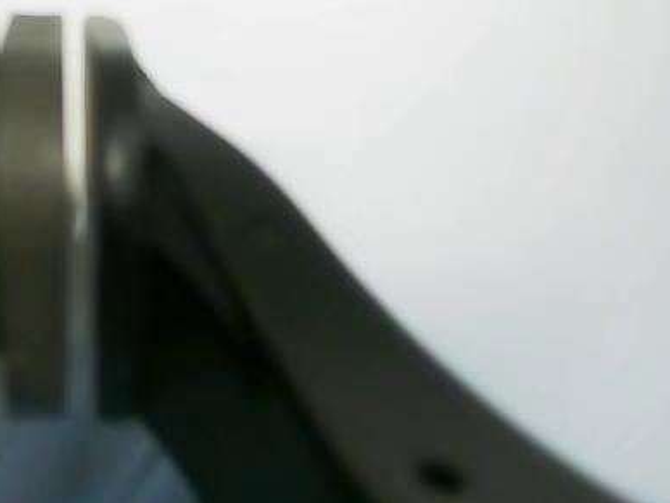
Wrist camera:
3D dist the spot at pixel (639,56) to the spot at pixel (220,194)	22.2 centimeters
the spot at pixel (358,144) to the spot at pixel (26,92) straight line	14.3 centimeters
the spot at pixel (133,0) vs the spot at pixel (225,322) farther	the spot at pixel (133,0)
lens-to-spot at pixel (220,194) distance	8.6 centimeters
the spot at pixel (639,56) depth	28.4 centimeters
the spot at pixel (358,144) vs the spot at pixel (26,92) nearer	the spot at pixel (26,92)
